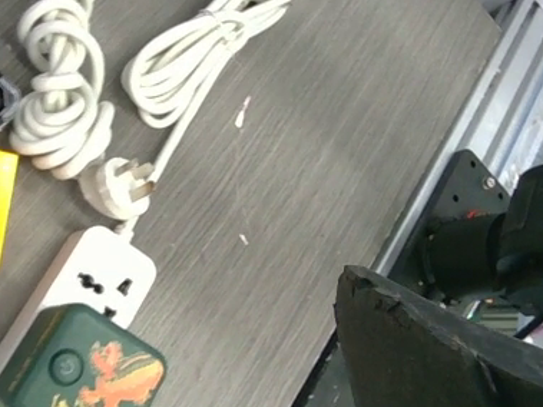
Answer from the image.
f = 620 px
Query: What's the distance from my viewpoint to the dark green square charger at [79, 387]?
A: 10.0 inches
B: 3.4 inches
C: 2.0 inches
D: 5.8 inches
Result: A
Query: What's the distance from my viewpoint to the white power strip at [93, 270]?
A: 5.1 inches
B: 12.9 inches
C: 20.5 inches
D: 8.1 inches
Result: B
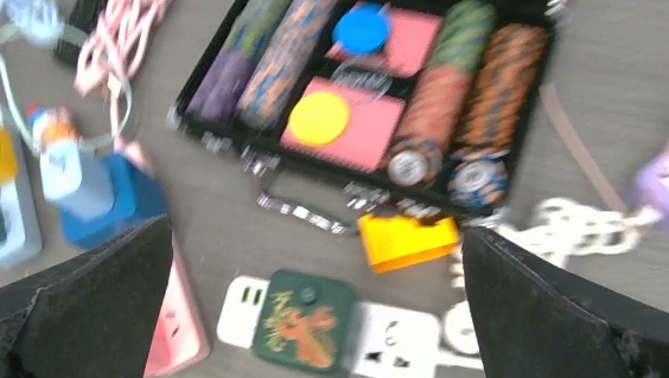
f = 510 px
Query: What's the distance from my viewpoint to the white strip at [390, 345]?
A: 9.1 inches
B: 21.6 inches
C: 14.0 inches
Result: C
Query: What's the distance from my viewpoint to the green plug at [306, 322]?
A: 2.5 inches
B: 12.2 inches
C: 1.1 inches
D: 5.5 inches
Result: B
